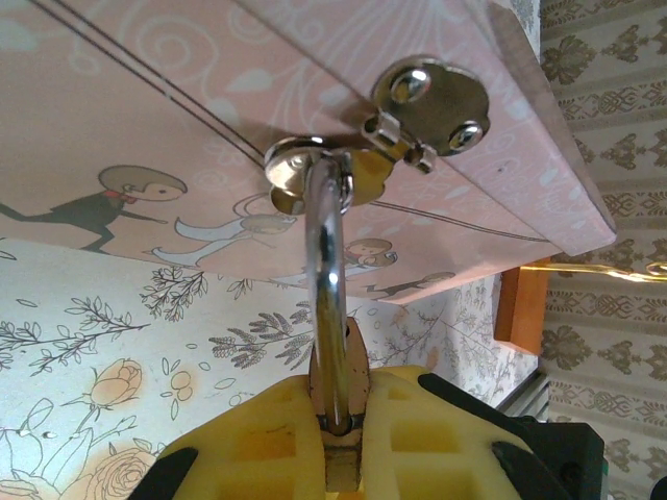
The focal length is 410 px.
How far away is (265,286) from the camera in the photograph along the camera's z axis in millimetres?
205

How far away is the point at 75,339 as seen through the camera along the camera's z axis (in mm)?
143

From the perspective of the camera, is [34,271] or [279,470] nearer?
[279,470]

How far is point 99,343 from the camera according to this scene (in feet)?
0.489

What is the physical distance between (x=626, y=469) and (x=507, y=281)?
0.352m

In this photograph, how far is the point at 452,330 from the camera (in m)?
0.370

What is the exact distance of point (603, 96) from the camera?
55.7 centimetres

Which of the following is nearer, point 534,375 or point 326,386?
point 326,386

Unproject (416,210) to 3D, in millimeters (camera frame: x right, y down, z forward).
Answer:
(18, -9, 95)

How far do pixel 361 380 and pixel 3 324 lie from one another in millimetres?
120

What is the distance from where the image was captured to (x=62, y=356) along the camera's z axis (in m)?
0.140

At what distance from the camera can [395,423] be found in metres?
0.072

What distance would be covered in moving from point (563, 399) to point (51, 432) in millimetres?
666

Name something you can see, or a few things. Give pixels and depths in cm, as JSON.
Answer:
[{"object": "hasp", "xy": [427, 104], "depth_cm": 5.7}]

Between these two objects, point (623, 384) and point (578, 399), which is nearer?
point (623, 384)

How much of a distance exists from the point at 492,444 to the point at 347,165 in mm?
50

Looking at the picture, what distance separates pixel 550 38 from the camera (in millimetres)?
595

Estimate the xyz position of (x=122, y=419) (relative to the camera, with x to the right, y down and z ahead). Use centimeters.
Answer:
(-8.3, 6.5, 15.6)
